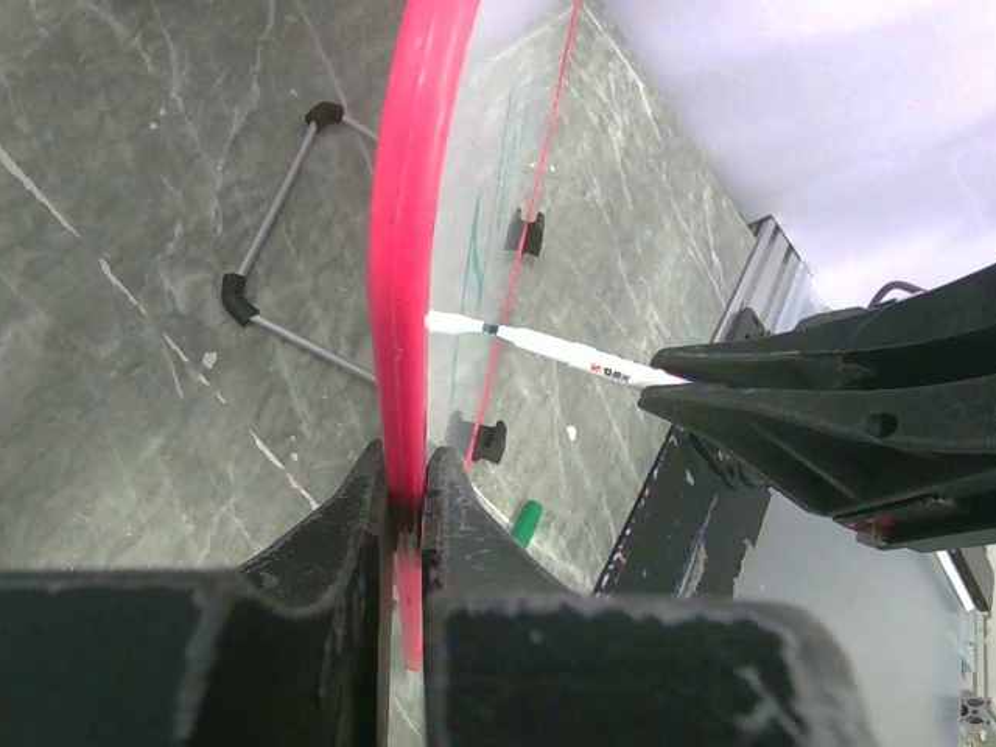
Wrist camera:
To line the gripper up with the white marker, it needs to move two inches right.
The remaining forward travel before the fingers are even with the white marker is four inches.
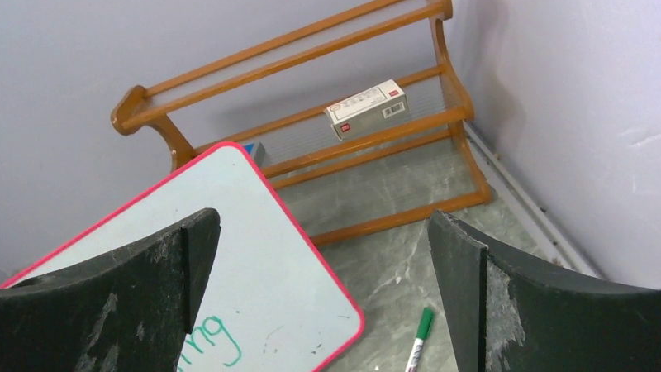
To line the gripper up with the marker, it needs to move five inches right.
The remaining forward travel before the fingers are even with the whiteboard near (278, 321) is two inches.
